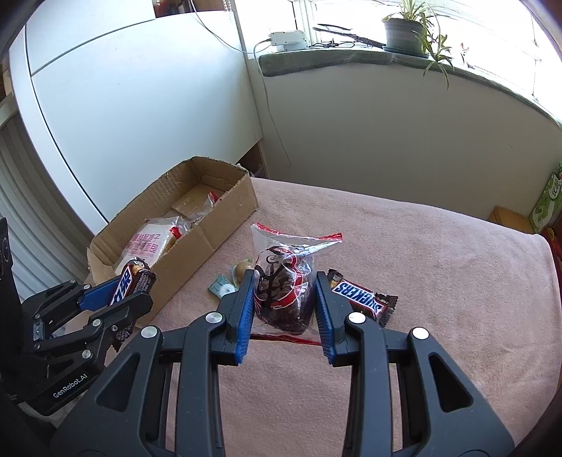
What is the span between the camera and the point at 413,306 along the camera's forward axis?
0.185m

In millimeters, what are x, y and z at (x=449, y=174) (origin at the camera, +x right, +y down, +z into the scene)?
(557, -156, 548)

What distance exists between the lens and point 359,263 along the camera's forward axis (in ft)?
0.771

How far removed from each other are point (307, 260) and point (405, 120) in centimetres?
62.5

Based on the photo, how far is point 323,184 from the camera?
81.2cm

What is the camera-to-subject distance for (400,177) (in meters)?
0.647

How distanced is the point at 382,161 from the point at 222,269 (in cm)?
61.5

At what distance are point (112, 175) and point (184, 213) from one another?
0.191 meters

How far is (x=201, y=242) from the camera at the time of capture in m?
0.249

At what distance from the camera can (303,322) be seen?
9.3cm

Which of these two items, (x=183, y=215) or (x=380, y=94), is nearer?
(x=183, y=215)

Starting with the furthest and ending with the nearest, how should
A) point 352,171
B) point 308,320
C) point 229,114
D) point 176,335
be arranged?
point 352,171 → point 229,114 → point 308,320 → point 176,335

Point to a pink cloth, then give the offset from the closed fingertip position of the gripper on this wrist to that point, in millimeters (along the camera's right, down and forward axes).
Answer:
(439, 281), offset (179, 32, 63)

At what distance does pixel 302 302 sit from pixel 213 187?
33.3cm

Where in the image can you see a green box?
(548, 204)

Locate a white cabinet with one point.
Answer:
(123, 105)

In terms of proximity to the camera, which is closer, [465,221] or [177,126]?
[465,221]

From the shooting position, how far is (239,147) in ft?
2.276

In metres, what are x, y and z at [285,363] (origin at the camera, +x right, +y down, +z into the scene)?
(0.003, 0.134, 0.173)

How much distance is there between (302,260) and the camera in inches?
4.13
